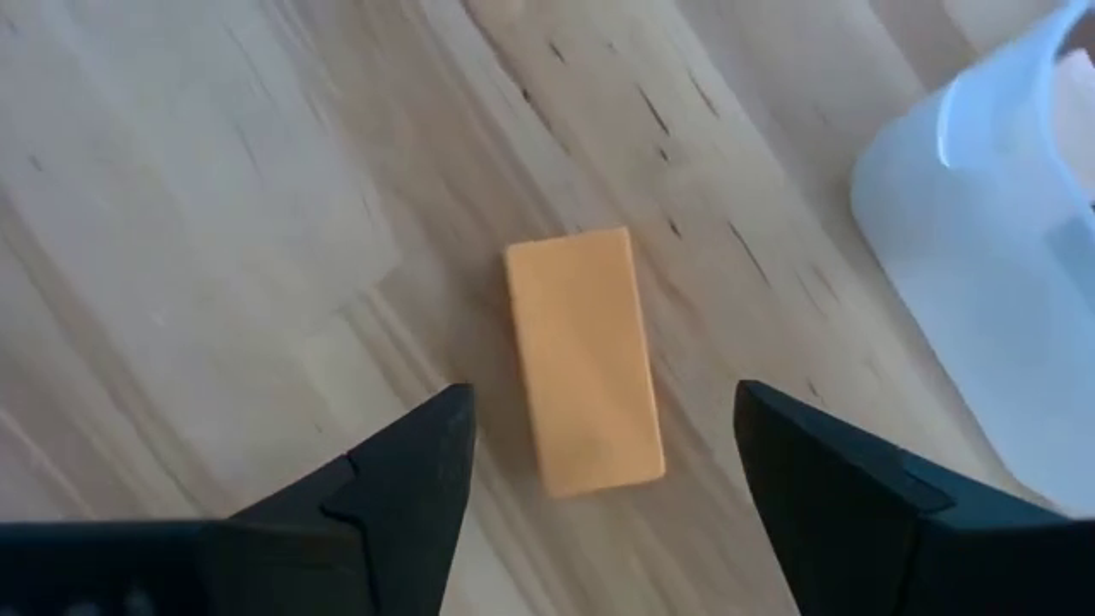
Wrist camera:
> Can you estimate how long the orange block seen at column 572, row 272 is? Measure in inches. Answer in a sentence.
The span of the orange block seen at column 572, row 272 along its longest direction is 2.4 in.
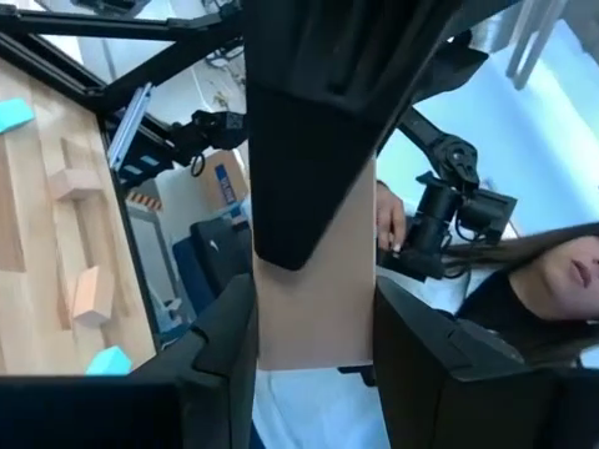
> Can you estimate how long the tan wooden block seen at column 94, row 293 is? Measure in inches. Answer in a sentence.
The span of the tan wooden block seen at column 94, row 293 along its longest direction is 2.8 in.
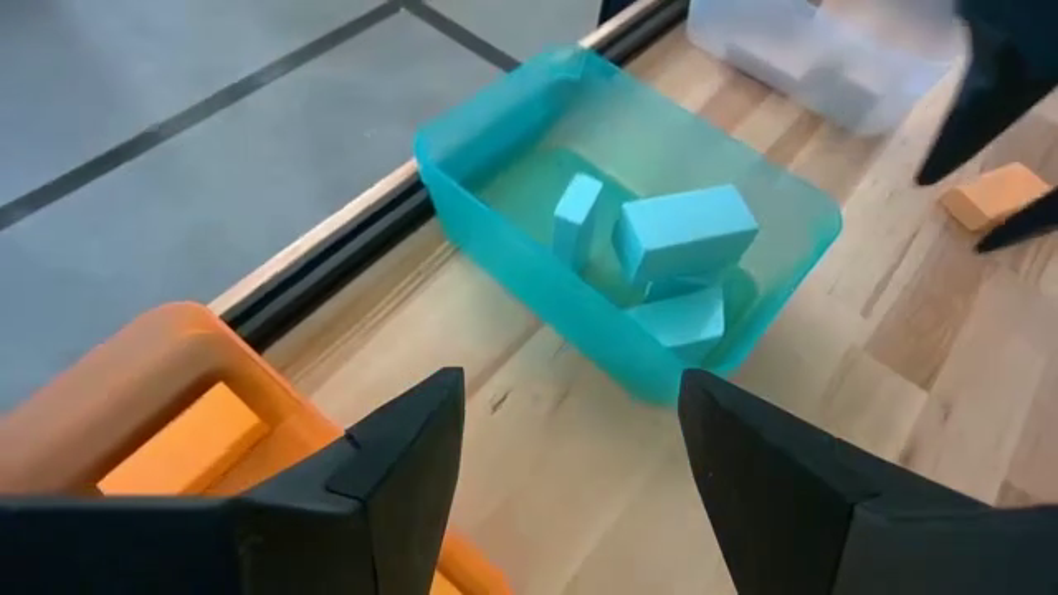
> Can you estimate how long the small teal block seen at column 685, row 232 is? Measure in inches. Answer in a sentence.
The span of the small teal block seen at column 685, row 232 along its longest direction is 2.6 in.
